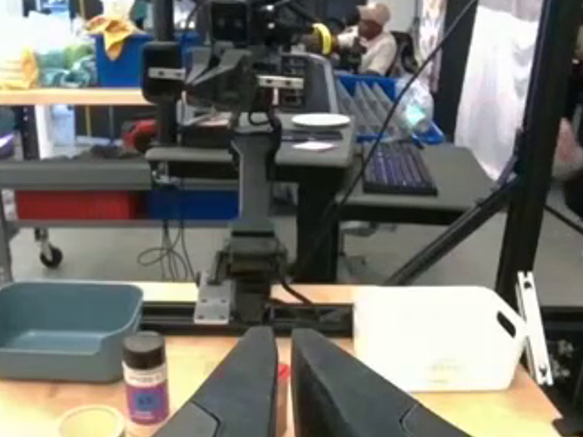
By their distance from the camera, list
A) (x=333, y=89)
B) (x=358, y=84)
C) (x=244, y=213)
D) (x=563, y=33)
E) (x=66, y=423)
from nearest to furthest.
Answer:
(x=66, y=423)
(x=563, y=33)
(x=244, y=213)
(x=333, y=89)
(x=358, y=84)

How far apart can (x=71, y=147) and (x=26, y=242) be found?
0.877m

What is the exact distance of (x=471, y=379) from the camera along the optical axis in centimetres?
71.8

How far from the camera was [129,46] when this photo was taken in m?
2.183

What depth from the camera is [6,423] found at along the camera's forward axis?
0.610m

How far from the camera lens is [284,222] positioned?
1.333 m

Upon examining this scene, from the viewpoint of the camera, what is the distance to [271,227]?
82.9 cm

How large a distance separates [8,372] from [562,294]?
8.651 feet

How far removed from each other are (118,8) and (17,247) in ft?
5.038

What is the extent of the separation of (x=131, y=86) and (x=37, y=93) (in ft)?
1.140

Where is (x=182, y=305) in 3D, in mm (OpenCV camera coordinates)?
(-165, 131, 867)

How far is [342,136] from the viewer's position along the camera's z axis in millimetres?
1426

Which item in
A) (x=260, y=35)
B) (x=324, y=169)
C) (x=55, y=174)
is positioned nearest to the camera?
(x=260, y=35)

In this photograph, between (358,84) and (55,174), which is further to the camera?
(358,84)

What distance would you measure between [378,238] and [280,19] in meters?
2.403

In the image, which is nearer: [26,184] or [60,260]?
[26,184]

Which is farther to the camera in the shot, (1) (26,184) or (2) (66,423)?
(1) (26,184)

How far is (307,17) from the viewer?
66.0cm

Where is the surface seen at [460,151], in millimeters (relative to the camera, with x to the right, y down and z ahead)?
(440, -175, 1632)

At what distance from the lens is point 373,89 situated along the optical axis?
2.692 m

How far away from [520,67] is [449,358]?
3.529 meters

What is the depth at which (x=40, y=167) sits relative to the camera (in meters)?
2.267

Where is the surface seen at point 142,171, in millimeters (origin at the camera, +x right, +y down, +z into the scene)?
(-580, -182, 2249)
